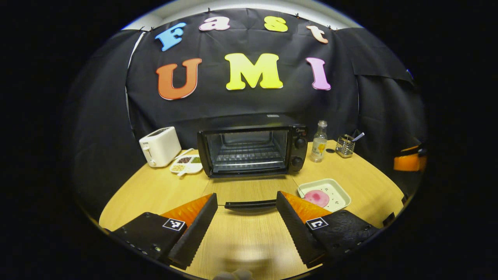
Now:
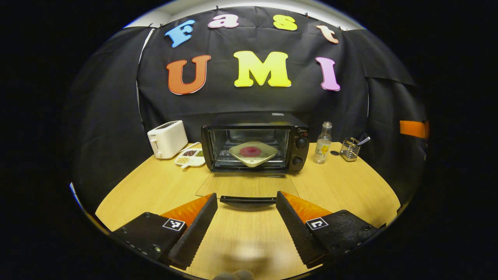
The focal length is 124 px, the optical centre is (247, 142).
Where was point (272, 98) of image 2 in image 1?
[264, 100]
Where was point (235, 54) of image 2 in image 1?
[226, 57]
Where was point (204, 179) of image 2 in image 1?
[203, 186]
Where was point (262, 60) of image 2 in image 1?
[253, 62]
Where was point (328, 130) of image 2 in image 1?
[323, 129]
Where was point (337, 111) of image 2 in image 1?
[329, 110]
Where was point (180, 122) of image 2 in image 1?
[172, 128]
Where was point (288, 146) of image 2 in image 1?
[287, 146]
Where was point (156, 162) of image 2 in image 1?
[151, 171]
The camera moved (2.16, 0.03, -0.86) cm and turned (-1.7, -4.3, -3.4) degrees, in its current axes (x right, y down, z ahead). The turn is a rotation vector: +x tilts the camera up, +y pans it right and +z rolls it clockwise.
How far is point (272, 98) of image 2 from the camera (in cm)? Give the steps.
In image 1: (264, 100)
Lens distortion: too large to triangulate
Estimated depth: about 66.1 cm
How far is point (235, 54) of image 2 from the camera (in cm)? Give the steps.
In image 1: (226, 57)
Lens distortion: too large to triangulate
Estimated depth: about 56.7 cm
